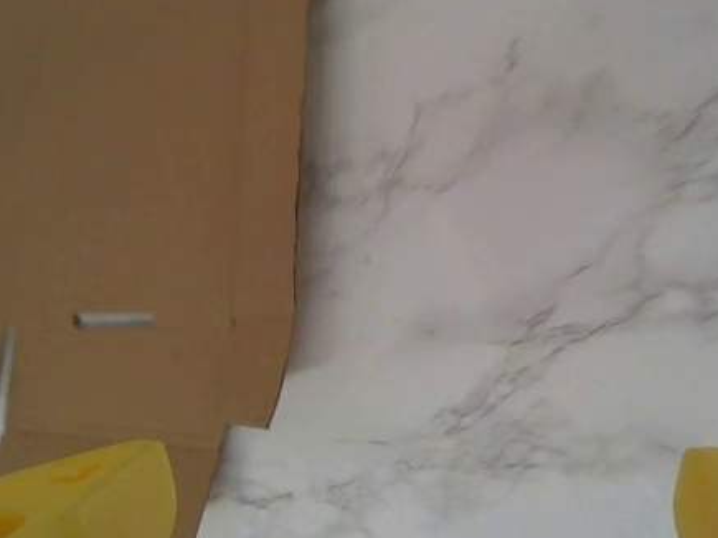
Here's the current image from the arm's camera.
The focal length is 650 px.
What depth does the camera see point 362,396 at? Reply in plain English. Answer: Its depth is about 11.9in.
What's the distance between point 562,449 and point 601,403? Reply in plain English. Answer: ~1.0in
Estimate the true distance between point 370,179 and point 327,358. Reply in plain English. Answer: I'd say 3.5in.
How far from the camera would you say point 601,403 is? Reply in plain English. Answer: Close to 10.1in.
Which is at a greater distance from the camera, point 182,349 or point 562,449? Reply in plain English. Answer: It's point 182,349.
